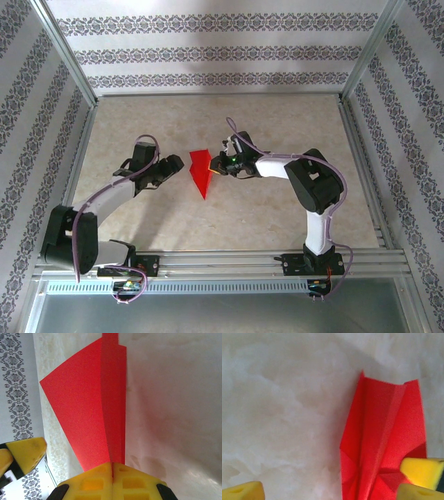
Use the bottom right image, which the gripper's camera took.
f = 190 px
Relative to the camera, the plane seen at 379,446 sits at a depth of 19 centimeters.
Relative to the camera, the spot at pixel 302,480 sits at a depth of 17 centimeters.
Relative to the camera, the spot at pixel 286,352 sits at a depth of 16 centimeters.
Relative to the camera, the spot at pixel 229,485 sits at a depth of 13 centimeters.
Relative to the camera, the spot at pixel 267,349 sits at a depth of 15 centimeters.
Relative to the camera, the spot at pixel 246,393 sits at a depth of 14 centimeters.
